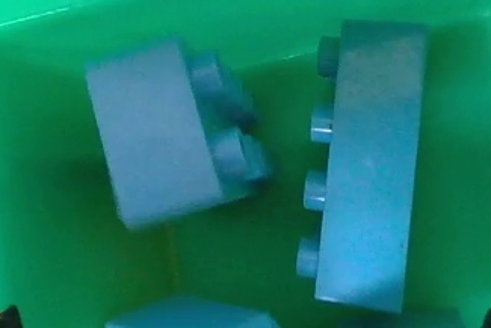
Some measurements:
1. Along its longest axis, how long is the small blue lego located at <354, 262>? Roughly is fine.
6 cm
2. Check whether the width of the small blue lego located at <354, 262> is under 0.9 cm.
no
